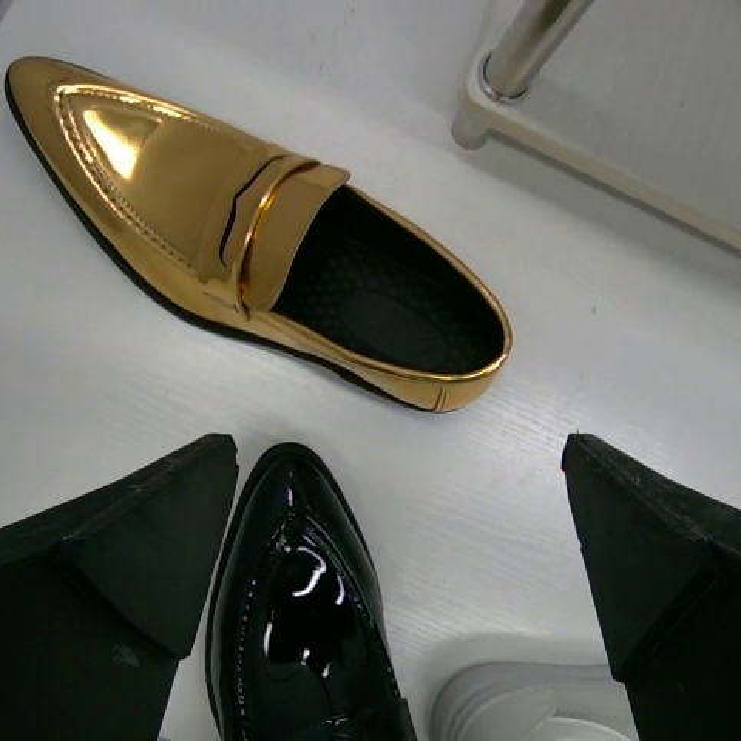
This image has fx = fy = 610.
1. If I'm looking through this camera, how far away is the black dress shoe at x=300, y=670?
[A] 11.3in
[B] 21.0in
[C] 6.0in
A
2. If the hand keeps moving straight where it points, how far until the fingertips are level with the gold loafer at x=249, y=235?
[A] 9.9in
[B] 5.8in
B
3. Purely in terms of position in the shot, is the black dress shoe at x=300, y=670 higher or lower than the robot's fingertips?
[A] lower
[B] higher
A
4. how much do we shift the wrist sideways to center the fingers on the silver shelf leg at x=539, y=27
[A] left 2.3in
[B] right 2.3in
B
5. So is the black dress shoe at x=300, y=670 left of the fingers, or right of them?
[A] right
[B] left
B
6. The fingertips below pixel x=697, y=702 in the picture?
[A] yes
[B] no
B
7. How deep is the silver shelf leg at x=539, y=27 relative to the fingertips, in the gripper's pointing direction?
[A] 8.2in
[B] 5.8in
A
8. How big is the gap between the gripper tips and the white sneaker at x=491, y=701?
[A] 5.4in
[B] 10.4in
B
